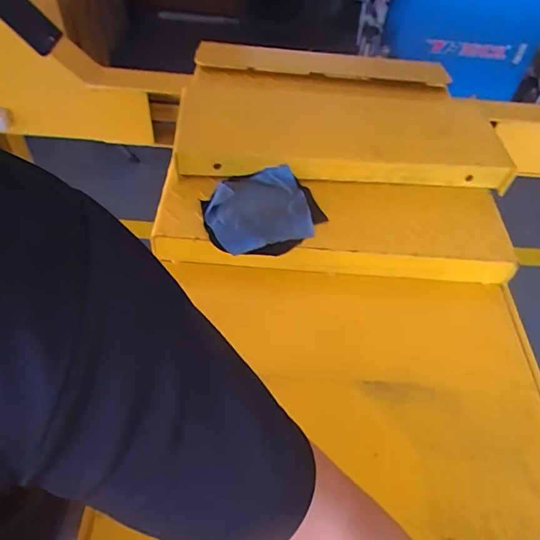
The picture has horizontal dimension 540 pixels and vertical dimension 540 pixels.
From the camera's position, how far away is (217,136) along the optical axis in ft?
3.16

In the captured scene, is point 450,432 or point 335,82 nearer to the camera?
point 450,432

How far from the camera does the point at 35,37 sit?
2.773 ft

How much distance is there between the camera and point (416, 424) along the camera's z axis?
1.628ft

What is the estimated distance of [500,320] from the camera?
0.61 metres

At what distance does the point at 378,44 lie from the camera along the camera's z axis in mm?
2124

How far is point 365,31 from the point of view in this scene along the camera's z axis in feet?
7.09

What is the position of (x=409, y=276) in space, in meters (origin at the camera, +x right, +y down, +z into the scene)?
(0.197, 0.009, 0.629)

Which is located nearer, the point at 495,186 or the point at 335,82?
the point at 495,186

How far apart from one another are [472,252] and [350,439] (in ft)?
0.98

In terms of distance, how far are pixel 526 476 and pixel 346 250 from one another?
0.32 metres

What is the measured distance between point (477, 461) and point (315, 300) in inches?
10.81

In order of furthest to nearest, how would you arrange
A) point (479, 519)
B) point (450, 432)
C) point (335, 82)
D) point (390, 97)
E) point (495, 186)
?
point (335, 82)
point (390, 97)
point (495, 186)
point (450, 432)
point (479, 519)

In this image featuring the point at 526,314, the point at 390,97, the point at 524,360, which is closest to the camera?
the point at 524,360

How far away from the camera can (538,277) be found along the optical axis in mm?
1998

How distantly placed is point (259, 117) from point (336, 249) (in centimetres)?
42.9

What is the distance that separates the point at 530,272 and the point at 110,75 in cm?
190.3

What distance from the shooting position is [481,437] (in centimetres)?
48.7

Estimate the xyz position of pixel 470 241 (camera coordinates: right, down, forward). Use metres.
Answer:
(0.275, -0.039, 0.613)

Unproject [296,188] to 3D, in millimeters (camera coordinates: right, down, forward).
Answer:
(39, -119, 649)

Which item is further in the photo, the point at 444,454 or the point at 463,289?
the point at 463,289

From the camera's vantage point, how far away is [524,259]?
6.600ft

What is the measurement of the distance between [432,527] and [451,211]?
41.1 cm
